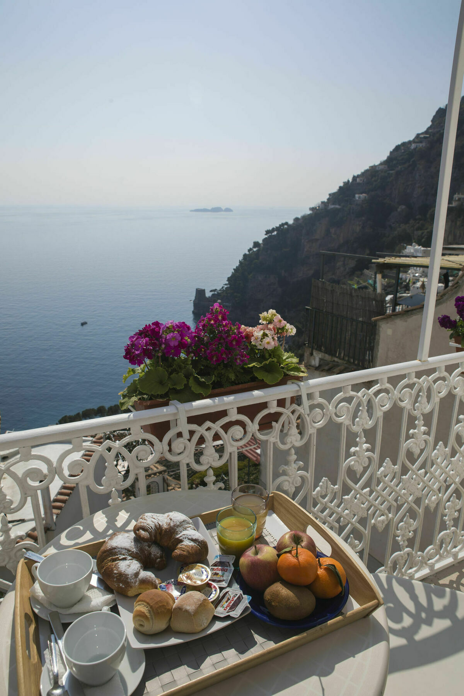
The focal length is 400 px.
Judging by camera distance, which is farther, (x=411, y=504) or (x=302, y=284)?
(x=302, y=284)

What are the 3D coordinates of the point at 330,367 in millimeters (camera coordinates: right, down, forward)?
(1931, 376, 7938)

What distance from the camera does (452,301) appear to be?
17.6ft

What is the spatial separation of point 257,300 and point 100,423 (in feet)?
35.7

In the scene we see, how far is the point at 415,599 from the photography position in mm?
1337

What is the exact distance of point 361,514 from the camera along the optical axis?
5.91ft

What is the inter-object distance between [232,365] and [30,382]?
65.2 ft

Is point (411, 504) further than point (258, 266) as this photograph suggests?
No

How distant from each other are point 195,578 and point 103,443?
559 mm

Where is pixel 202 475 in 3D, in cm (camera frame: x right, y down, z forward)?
(-66, 284, 905)

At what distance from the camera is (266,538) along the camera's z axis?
38.6 inches

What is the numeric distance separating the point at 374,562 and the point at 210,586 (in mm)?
5770

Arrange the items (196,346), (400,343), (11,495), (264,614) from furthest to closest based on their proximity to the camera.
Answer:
(400,343) → (11,495) → (196,346) → (264,614)

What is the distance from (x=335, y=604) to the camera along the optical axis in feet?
2.55

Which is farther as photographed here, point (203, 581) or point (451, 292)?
point (451, 292)

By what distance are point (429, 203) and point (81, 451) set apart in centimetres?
1777

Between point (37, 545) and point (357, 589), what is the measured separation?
3.10 ft

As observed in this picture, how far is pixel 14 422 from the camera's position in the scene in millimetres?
16906

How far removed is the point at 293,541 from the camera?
86 centimetres

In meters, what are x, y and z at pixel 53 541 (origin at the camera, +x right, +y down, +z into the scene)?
(-0.47, 0.51, 1.06)

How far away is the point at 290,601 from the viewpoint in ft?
2.43

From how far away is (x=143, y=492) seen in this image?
135 centimetres

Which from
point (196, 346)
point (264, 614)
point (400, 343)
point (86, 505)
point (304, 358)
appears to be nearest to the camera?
point (264, 614)
